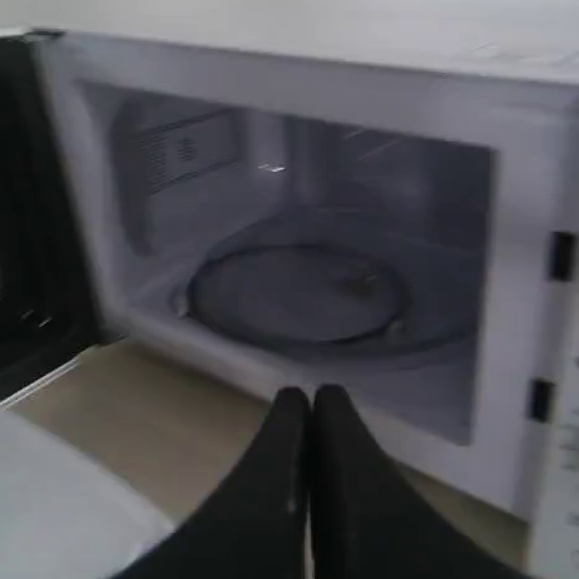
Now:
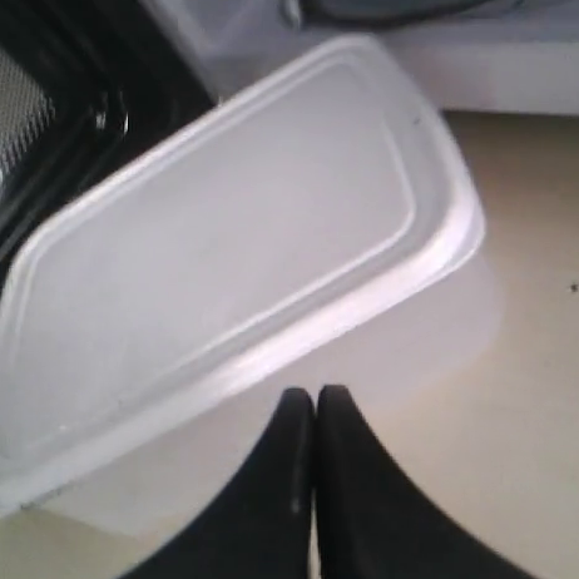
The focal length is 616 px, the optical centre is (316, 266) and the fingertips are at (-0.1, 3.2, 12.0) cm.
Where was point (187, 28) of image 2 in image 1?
[107, 281]
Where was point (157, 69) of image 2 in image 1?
[77, 299]
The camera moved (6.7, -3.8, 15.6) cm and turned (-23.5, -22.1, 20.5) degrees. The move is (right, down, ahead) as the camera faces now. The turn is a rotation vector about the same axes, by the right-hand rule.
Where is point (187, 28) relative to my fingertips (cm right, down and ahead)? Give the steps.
Same point in image 1: (107, 281)
Lens distortion: small
Without the rotation = (107, 281) rotated by (23.5, 22.1, -20.5) degrees = (318, 57)
Parallax in x = 318 - 187 = 131 px
Pixels from centre = 318 - 316 = 2 px
Depth = (focal length × move right - pixels from centre × move ahead) / parallax = (616 × 6.7 - 2 × 15.6) / 131 = (4127.2 - 31.2) / 131 = 4096 / 131 = 31.3 cm
Right of the camera = (x - centre x) × depth / focal length = (187 - 316) × 31.3 / 616 = -6.6 cm
Down from the camera = (y - centre y) × depth / focal length = (28 - 266) × 31.3 / 616 = -12.1 cm
From the fingertips = (right, down, depth) - fingertips = (-6.6, -12.1, 31.3) - (-0.1, 3.2, 12.0) = (-6.5, -15.3, 19.3) cm
Would closing now pinch that exact spot? no
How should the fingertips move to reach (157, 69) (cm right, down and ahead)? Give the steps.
Same point in image 1: (77, 299)
Lens distortion: small
Without the rotation = (77, 299) rotated by (23.5, 22.1, -20.5) degrees = (300, 86)
Parallax in x = 300 - 157 = 143 px
Pixels from centre = 300 - 316 = -16 px
Depth = (focal length × move right - pixels from centre × move ahead) / parallax = (616 × 6.7 - (-16) × 15.6) / 143 = (4127.2 - (-249.6)) / 143 = 4376.8 / 143 = 30.6 cm
Right of the camera = (x - centre x) × depth / focal length = (157 - 316) × 30.6 / 616 = -7.9 cm
Down from the camera = (y - centre y) × depth / focal length = (69 - 266) × 30.6 / 616 = -9.8 cm
From the fingertips = (right, down, depth) - fingertips = (-7.9, -9.8, 30.6) - (-0.1, 3.2, 12.0) = (-7.8, -13.0, 18.6) cm
Would closing now pinch that exact spot? no
